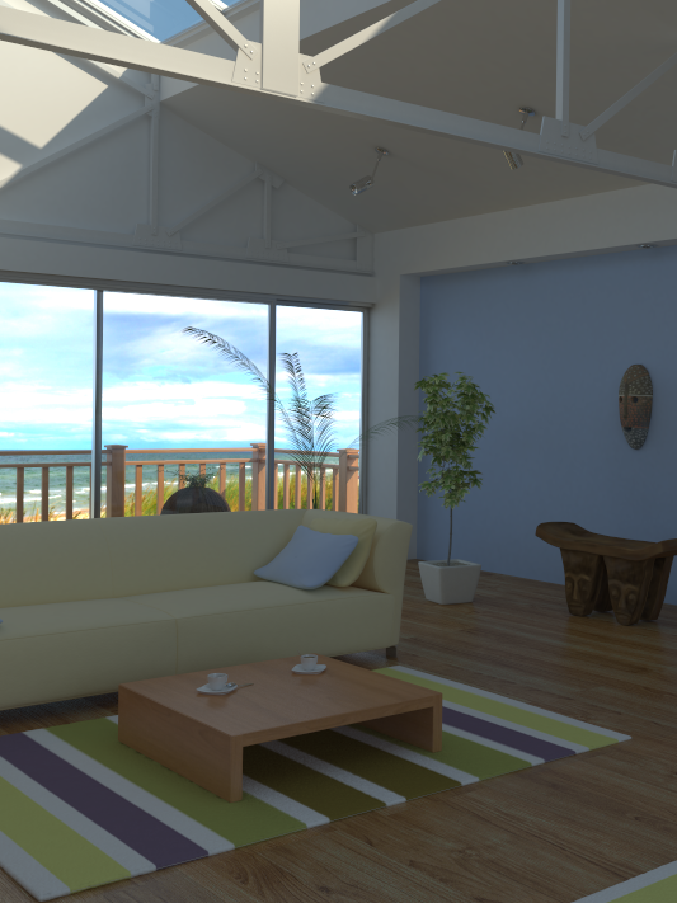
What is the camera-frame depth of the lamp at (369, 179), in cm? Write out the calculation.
Edge pixels: (386, 148), (354, 195)
Physical size parallel to the image plane ≈ 37.2 cm
Size in pixels = √((386 - 354)² + (195 - 148)²) = 57 px
Focal length ≈ 1130 px
Depth = focal length · physical size / size in pixels = 1130 · 37.2 / 57 = 737.5 cm
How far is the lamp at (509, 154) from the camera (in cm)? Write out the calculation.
Edge pixels: (526, 106), (510, 169)
Physical size parallel to the image plane ≈ 36.8 cm
Size in pixels = √((526 - 510)² + (169 - 106)²) = 65 px
Depth = focal length · physical size / size in pixels = 1130 · 36.8 / 65 = 639.8 cm
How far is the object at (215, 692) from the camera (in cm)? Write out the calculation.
Edge pixels: (196, 690), (237, 688)
Physical size parallel to the image plane ≈ 13.7 cm
Size in pixels = √((237 - 196)² + (690 - 688)²) = 41 px
Depth = focal length · physical size / size in pixels = 1130 · 13.7 / 41 = 377.6 cm
